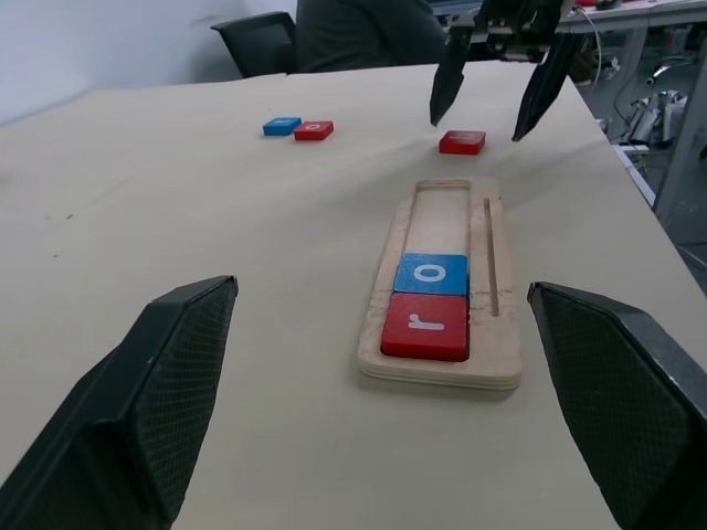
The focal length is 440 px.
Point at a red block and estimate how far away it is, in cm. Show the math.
Position in the image: (425, 325)
Edge pixels: (384, 325), (467, 329)
Apparent size = sqrt((467 - 384)^2 + (329 - 325)^2) = 83 px
Physical size ≈ 3.2 cm
Depth = focal length * physical size / apparent size = 440 * 3.2 / 83 = 17.0 cm
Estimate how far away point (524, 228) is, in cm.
23.8
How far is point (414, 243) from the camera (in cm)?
23.2
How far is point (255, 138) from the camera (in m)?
0.444
